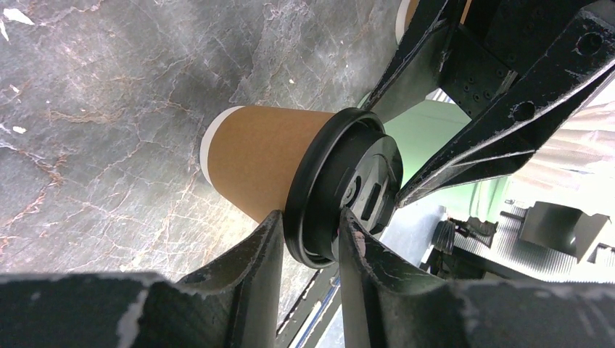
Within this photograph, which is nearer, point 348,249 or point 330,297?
point 348,249

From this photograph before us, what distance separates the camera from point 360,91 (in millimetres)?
332

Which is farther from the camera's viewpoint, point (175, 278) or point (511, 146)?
point (175, 278)

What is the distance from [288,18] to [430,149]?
0.166 metres

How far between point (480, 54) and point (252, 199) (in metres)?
0.151

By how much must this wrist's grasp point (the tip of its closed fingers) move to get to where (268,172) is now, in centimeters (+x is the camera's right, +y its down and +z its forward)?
(-1.9, -2.0, 0.1)

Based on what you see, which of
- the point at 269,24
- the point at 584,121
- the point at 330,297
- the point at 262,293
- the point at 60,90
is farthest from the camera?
the point at 330,297

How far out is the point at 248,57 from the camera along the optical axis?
203 mm

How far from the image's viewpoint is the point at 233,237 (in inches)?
9.60

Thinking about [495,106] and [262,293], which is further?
[495,106]

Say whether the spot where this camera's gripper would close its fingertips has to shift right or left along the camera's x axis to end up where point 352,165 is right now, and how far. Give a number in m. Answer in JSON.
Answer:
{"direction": "right", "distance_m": 0.019}

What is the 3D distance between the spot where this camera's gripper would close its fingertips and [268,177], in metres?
0.026

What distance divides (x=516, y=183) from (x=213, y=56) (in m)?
0.250

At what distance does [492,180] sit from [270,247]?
232 mm

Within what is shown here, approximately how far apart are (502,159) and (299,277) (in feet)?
0.788

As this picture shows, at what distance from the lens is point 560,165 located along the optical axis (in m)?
0.225

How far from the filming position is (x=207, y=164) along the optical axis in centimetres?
19.0

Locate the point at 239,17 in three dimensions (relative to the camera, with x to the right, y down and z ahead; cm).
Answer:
(-4.4, -9.6, 18.9)

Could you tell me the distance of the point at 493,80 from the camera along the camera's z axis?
0.179m

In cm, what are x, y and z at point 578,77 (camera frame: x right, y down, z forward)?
(10.4, -3.8, 12.1)

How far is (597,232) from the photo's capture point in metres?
0.914

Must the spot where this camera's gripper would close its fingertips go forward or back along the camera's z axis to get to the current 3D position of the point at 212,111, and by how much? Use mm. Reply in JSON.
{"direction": "forward", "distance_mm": 45}

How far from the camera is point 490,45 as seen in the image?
168mm

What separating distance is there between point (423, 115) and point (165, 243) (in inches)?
9.67

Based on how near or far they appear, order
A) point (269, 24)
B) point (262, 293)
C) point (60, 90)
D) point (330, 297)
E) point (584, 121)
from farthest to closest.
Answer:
point (330, 297) → point (584, 121) → point (269, 24) → point (60, 90) → point (262, 293)

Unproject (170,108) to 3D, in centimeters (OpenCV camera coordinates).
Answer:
(-7.8, -3.7, 17.1)

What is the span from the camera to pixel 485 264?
371.8cm
